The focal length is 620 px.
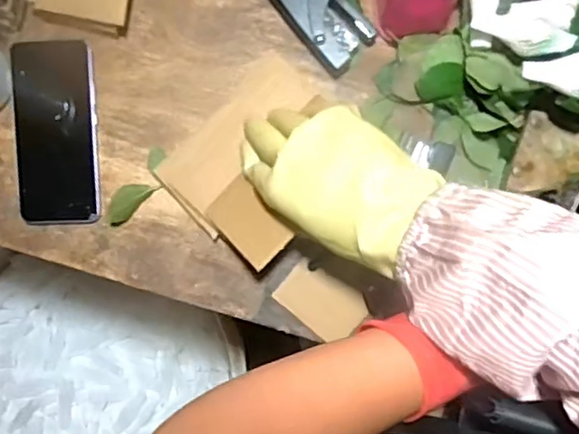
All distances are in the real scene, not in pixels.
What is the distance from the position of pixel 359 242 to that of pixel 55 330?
2.606 feet

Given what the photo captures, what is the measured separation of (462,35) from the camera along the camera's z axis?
1.812ft

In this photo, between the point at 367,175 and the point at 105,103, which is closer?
the point at 367,175

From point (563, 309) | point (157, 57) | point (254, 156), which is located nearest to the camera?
point (563, 309)

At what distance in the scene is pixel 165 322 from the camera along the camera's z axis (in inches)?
42.56

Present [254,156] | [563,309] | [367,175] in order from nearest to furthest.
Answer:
[563,309]
[367,175]
[254,156]

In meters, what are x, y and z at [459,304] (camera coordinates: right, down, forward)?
(0.100, 0.054, 0.368)

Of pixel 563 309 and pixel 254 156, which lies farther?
pixel 254 156

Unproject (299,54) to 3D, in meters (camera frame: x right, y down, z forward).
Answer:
(0.008, -0.141, 0.576)

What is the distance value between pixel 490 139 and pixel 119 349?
2.447ft

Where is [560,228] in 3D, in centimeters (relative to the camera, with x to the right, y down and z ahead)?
(14.8, 0.8, 34.9)

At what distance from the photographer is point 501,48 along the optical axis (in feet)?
1.80

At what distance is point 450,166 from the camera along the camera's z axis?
1.841 ft

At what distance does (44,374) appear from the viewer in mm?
1021

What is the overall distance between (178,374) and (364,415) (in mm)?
765

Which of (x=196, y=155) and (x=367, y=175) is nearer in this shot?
(x=367, y=175)

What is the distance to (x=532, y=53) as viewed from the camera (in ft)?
1.73

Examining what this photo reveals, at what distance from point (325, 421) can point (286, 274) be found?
23.7cm

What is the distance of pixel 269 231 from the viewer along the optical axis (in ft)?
1.68

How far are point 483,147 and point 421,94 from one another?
7.1cm

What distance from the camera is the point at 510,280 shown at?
336 millimetres

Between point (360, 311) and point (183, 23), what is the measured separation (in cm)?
30.2

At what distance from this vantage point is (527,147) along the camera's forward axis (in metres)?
0.54
